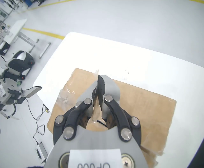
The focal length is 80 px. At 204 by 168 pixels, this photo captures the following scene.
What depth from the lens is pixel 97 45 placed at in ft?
1.636

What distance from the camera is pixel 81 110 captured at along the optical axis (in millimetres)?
78

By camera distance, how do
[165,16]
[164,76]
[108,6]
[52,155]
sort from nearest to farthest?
[52,155] < [164,76] < [165,16] < [108,6]

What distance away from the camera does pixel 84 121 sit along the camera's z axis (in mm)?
83

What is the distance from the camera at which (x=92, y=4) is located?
170.4cm

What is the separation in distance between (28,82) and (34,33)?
1730 mm

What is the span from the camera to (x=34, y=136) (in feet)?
3.948

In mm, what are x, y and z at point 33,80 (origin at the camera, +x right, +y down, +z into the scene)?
(-1405, -24, 1624)

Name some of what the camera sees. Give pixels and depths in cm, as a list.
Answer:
- closed brown cardboard box (143, 108): 17.2 cm

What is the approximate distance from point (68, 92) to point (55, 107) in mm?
70

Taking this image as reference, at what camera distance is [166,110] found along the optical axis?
0.509 ft

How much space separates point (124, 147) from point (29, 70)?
2.395m

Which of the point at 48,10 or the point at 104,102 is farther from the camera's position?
the point at 48,10

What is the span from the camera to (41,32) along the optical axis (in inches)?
85.04

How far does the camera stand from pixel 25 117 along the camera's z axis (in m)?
1.386

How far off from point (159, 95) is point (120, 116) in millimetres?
158

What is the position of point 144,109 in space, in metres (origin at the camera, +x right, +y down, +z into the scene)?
(0.107, 0.063, 0.171)

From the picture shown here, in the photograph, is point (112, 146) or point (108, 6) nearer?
point (112, 146)
